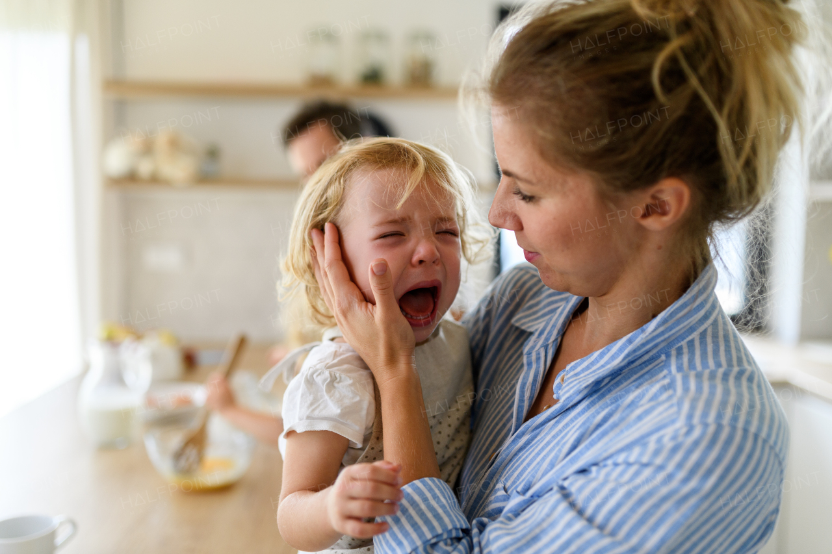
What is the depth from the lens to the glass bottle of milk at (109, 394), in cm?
186.5
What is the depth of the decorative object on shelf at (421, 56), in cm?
317.8
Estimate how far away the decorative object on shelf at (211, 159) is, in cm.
311.3
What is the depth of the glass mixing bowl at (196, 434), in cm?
160.8
